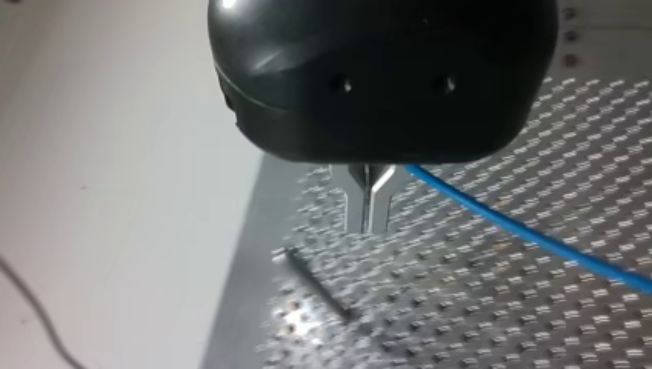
What's the z-distance of the thin post at (319, 283) from the camera?
A) 404 mm B) 1066 mm C) 249 mm D) 656 mm
Answer: A
Which one is more distant from the lens: the surface at (192, 94) or the surface at (272, 257)?
A) the surface at (192, 94) B) the surface at (272, 257)
Answer: A
what depth is the surface at (96, 329) at
A) 197 mm B) 433 mm C) 90 mm D) 950 mm
Answer: B
How far is the surface at (134, 22) from me, looking through this camera?
A) 224 mm B) 369 mm C) 609 mm D) 1005 mm
Answer: C
For this image, determine the depth of the surface at (585, 189).
A) 567 mm B) 826 mm C) 1204 mm D) 389 mm
Answer: D
The surface at (36, 122) vs the surface at (563, 168), which is nearer the lens?
A) the surface at (36, 122) B) the surface at (563, 168)
Answer: B
